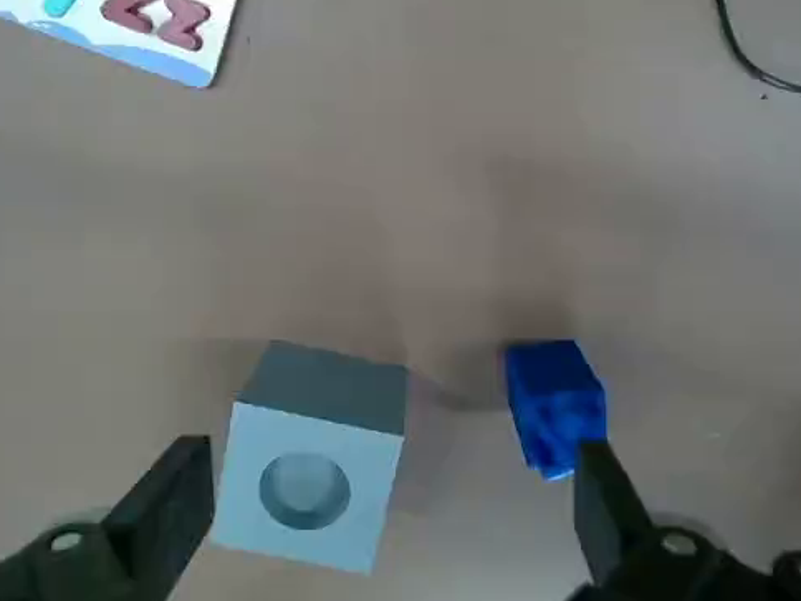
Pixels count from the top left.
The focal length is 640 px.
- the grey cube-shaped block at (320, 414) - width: 88 mm
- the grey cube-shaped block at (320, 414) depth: 338 mm
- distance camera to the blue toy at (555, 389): 356 mm
